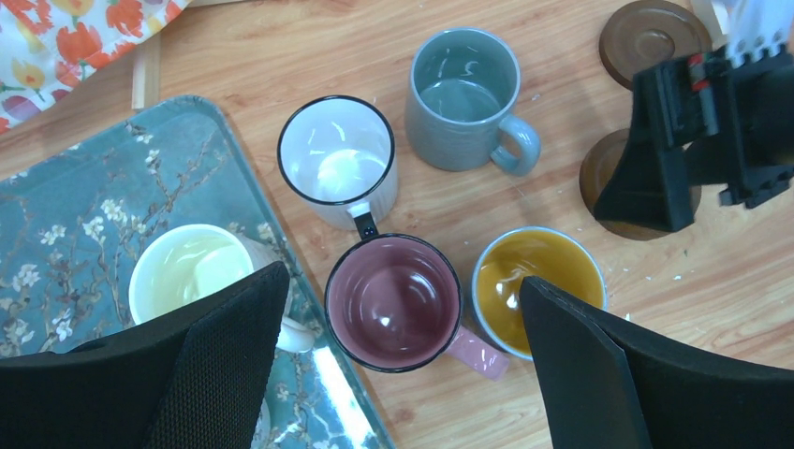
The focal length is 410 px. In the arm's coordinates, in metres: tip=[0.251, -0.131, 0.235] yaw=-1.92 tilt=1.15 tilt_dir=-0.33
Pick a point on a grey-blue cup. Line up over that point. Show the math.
Grey-blue cup: at (464, 86)
Spot straight below the gripper: (413, 317)
Error right in the image ≈ 0.049 m
Error up in the image ≈ 0.228 m
Image right, in the arm's axes = (cos(yaw), sin(yaw)) = (cos(-1.92), sin(-1.92)) = (-0.342, -0.940)
Image up, in the arm's axes = (-sin(yaw), cos(yaw)) = (0.940, -0.342)
Move = error right × image right + error up × image up = 0.049 × (-0.342, -0.940) + 0.228 × (0.940, -0.342) = (0.198, -0.124) m
Goal = tip + move = (0.251, -0.131) + (0.198, -0.124) = (0.449, -0.255) m
Length of the move = √(0.198² + (-0.124)²) = 0.234 m
Lined up to begin with (within 0.02 m)? 0.234 ≥ 0.02, so no
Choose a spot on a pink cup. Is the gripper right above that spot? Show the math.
Pink cup: at (392, 290)
Spot straight below the gripper: (413, 317)
Error right in the image ≈ -0.018 m
Error up in the image ≈ 0.023 m
Image right, in the arm's axes = (cos(yaw), sin(yaw)) = (cos(-1.92), sin(-1.92)) = (-0.342, -0.940)
Image up, in the arm's axes = (-sin(yaw), cos(yaw)) = (0.940, -0.342)
Move = error right × image right + error up × image up = -0.018 × (-0.342, -0.940) + 0.023 × (0.940, -0.342) = (0.028, 0.009) m
Goal = tip + move = (0.251, -0.131) + (0.028, 0.009) = (0.279, -0.122) m
Length of the move = √(0.028² + 0.009²) = 0.029 m
Lined up (within 0.02 m)? 0.029 ≥ 0.02, so no
